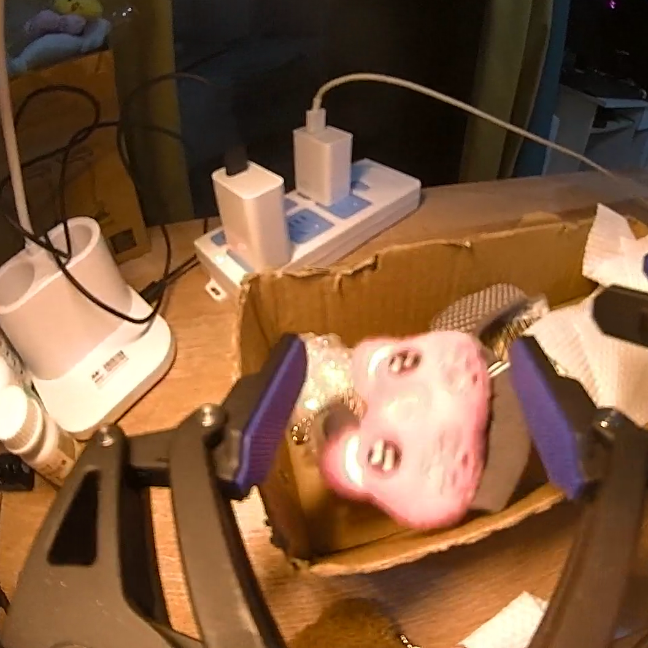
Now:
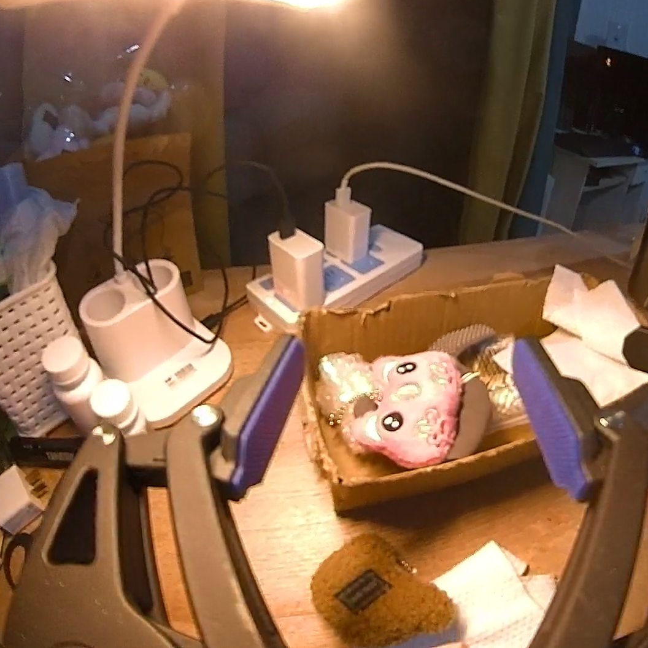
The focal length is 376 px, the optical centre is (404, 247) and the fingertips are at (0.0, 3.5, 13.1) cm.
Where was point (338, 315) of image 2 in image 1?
[300, 279]
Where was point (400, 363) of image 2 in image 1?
[396, 351]
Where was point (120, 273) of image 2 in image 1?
[29, 240]
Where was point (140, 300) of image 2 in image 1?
[49, 275]
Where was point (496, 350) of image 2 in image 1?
[528, 321]
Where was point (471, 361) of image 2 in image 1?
[495, 338]
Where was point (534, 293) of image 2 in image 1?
[573, 241]
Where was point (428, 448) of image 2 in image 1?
[442, 500]
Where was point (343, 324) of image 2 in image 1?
[309, 290]
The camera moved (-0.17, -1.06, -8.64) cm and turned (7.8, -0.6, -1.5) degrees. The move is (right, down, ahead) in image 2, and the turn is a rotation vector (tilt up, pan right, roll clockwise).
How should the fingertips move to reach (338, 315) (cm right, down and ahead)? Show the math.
In image 1: (300, 279)
Lens distortion: small
Corrected for the turn = (300, 279) rotated by (-7.8, 0.6, 1.5) degrees = (301, 329)
Shift in x = 301 - 338 = -37 px
Pixels from centre = 301 - 404 = -103 px
Depth = (focal length * move right - pixels from centre * move ahead) / shift = (376 * (-0.17) - (-103) * (-8.64)) / (-37) = (-63.92 - 889.92) / (-37) = -953.84 / (-37) = 25.8 cm
Right of the camera ≈ -4.6 cm
Down from the camera ≈ 4.8 cm
From the fingertips = (right, down, depth) - fingertips = (-4.6, 4.8, 25.8) - (0.0, 3.5, 13.1) = (-4.6, 1.3, 12.7) cm
Between the fingers? no
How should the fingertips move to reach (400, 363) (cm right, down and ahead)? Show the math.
In image 1: (396, 351)
Lens distortion: small
Corrected for the turn = (396, 351) rotated by (-7.8, 0.6, 1.5) degrees = (396, 408)
Shift in y = 408 - 363 = 45 px
Pixels from centre = 408 - 247 = 161 px
Depth = (focal length * move down - pixels from centre * move ahead) / shift = (376 * (-1.06) - 161 * (-8.64)) / 45 = (-398.56 - (-1391.04)) / 45 = 992.48 / 45 = 22.1 cm
Right of the camera ≈ -0.2 cm
Down from the camera ≈ 7.0 cm
From the fingertips = (right, down, depth) - fingertips = (-0.2, 7.0, 22.1) - (0.0, 3.5, 13.1) = (-0.2, 3.5, 9.0) cm
Between the fingers? no
